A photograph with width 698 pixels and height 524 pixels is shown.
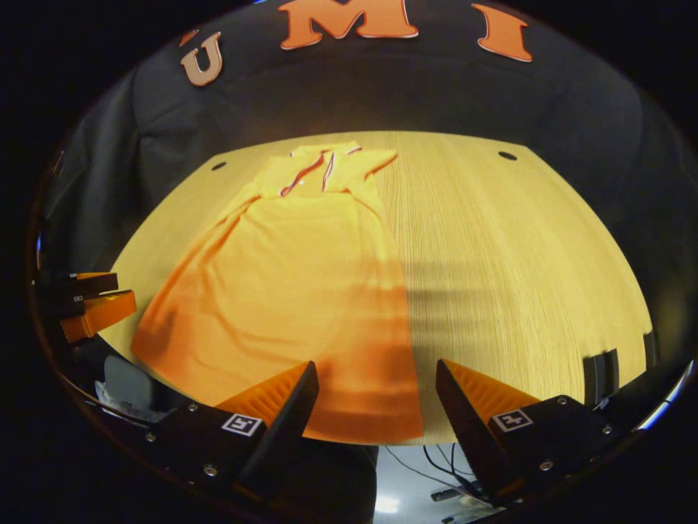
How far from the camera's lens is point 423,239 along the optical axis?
0.264 meters

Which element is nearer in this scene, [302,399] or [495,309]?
[302,399]

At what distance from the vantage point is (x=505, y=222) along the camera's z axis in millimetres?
272

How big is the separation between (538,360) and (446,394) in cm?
12.7

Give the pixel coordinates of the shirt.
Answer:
[296, 291]

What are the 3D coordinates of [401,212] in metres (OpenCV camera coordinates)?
(0.070, -0.076, 0.301)

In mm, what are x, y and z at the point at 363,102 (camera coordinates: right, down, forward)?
(25, -483, 484)

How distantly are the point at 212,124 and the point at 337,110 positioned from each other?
42.8cm

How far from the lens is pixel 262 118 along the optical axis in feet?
1.798

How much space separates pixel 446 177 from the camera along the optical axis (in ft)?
1.179

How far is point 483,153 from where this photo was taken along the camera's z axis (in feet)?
1.442

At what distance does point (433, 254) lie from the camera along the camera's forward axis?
0.811 feet

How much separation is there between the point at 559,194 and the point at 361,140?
1.611 feet

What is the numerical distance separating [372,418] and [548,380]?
0.169m

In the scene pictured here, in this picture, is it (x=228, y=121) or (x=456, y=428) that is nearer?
(x=456, y=428)

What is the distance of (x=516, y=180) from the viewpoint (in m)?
0.349

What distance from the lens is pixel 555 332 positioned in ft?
0.524

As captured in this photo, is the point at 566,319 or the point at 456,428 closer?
the point at 456,428
